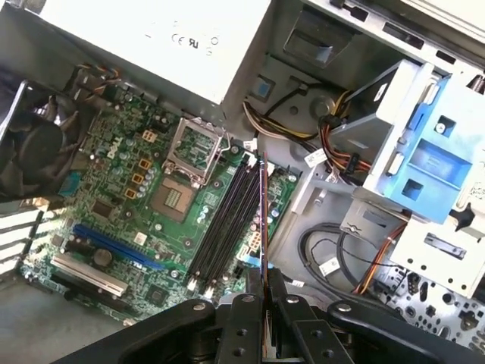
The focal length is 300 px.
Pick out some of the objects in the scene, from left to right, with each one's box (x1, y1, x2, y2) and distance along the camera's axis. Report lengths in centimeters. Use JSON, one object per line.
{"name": "black cooling fan", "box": [0, 72, 95, 202], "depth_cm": 23.0}
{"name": "green motherboard", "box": [20, 89, 298, 325], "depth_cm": 34.2}
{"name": "black cable", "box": [62, 66, 82, 93], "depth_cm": 26.7}
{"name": "black cable", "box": [264, 81, 345, 117], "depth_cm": 33.7}
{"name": "black cable", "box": [336, 232, 358, 287], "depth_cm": 32.2}

